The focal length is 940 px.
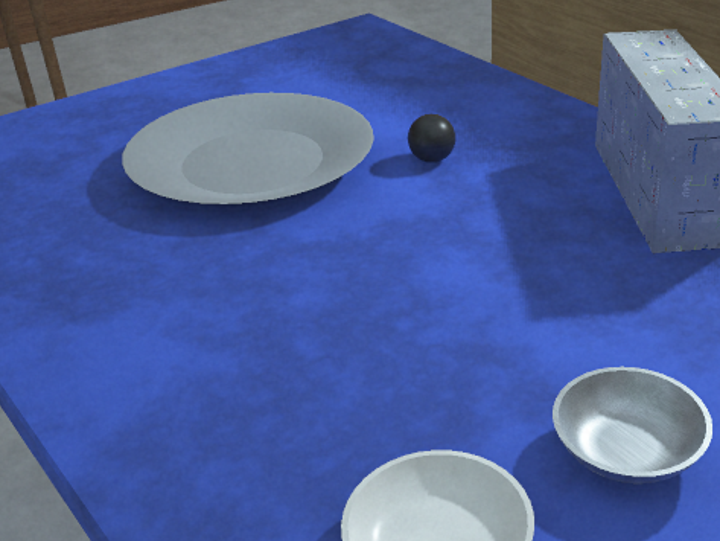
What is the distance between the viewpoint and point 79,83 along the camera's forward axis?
273.6cm

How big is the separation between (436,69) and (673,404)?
1.704ft

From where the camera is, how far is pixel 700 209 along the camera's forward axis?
0.604 m

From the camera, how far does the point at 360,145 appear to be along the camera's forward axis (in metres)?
0.750

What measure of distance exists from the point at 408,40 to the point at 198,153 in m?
0.309

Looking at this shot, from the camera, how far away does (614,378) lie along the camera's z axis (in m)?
0.494

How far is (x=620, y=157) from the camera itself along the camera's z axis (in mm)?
685

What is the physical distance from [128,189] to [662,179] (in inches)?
15.96

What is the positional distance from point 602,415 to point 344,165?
0.315m

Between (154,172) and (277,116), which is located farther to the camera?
(277,116)

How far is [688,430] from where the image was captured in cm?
46.7

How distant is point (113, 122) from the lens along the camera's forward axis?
854mm

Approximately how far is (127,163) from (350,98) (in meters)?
0.226

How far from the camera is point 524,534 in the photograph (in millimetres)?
417

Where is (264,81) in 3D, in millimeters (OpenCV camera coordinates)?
(-91, -181, 914)

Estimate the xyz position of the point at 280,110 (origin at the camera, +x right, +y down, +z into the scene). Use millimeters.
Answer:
(-68, -139, 825)

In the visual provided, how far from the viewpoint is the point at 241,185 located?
73.4 centimetres

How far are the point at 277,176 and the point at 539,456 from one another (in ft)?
1.154

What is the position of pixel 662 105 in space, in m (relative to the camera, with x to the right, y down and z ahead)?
(0.196, -0.107, 0.591)
